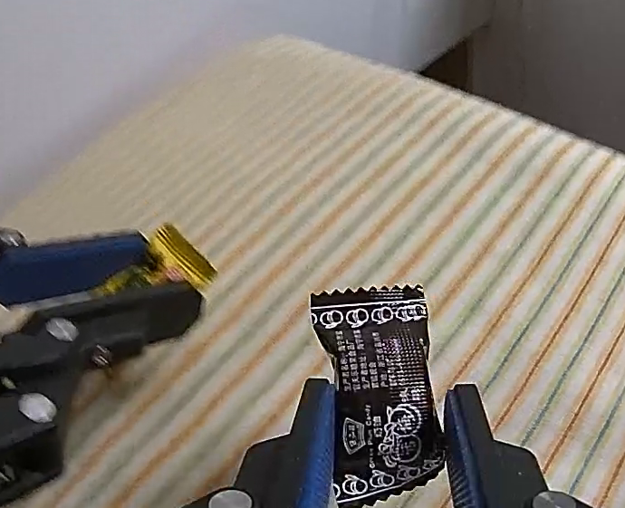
1. Is distance camera to the point at (158, 489) smaller than 6.9cm?
No
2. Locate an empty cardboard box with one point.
Not visible
3. Find a black candy. Give the pixel, then the depth in cm.
(375, 339), 13cm
